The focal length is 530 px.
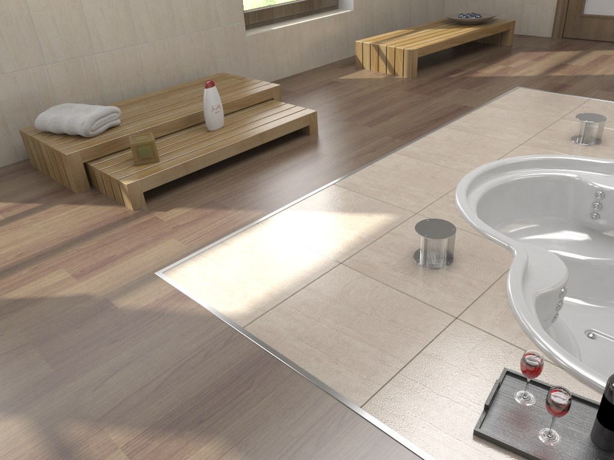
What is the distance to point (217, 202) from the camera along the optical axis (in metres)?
2.55

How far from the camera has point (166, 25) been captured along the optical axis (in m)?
3.57

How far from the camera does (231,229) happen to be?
7.60ft

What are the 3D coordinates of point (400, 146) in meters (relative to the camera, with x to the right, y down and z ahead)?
(0.53, -0.47, 3.01)

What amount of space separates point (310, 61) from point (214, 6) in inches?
43.4

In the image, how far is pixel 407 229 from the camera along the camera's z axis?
2229 mm

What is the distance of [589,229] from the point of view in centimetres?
275

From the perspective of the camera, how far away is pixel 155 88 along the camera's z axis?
3660mm

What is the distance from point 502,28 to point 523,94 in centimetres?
143

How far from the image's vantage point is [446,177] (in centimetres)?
263

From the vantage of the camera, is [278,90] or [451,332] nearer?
[451,332]

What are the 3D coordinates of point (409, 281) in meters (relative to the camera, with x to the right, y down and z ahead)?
(0.37, 0.19, 1.91)

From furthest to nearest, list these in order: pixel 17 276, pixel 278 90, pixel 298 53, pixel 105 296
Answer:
1. pixel 298 53
2. pixel 278 90
3. pixel 17 276
4. pixel 105 296

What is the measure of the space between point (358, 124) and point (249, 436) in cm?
238

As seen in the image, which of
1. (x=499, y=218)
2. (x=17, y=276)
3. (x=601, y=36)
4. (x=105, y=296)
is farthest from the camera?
(x=601, y=36)

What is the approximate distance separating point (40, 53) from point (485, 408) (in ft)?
9.89

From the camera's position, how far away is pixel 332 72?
4.51m

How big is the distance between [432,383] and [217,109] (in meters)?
2.04

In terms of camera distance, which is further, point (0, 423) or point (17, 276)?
point (17, 276)

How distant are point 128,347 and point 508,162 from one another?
2015 mm

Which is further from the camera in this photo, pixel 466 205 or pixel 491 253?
pixel 466 205

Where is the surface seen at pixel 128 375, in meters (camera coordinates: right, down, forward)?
(-0.54, 0.44, 1.60)

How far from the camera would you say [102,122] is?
283 centimetres
